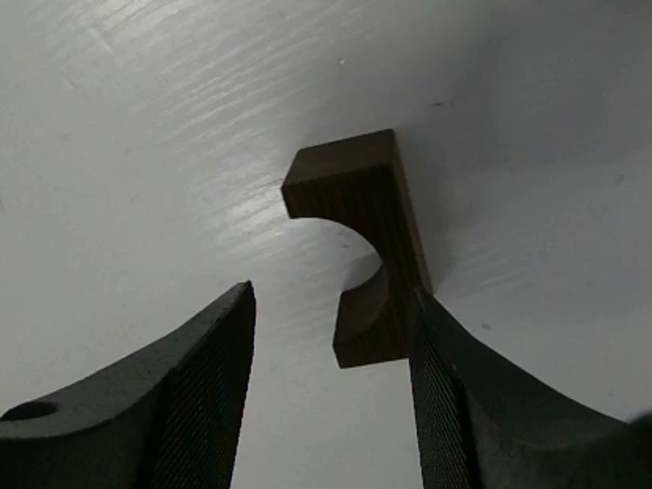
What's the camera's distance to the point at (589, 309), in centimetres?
approx. 19.9 centimetres
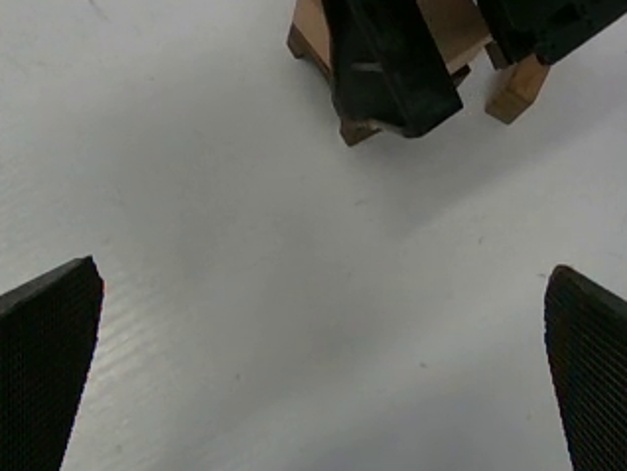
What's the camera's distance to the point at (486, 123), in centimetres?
approx. 37.2 centimetres
